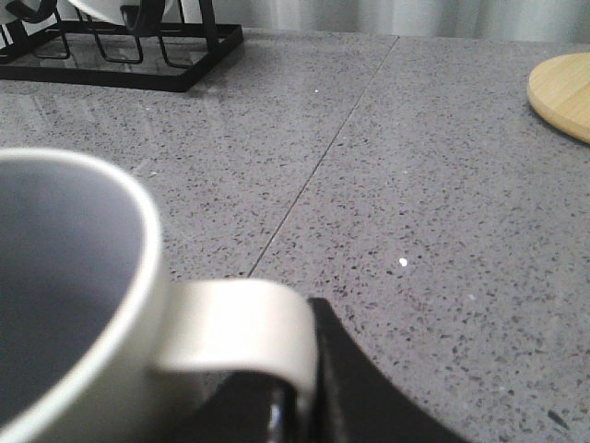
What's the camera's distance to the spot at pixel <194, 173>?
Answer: Looks like 0.270 m.
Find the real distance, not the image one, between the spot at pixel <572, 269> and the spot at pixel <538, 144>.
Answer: 0.105 m or so.
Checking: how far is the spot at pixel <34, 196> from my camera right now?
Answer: Roughly 0.105 m from the viewpoint.
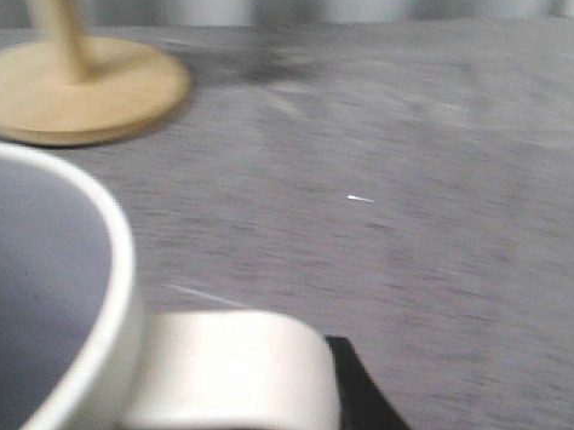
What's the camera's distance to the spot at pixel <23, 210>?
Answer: Looks like 0.103 m.
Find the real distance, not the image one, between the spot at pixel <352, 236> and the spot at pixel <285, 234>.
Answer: 0.031 m or so.
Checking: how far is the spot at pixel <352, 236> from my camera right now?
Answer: Roughly 0.274 m from the viewpoint.
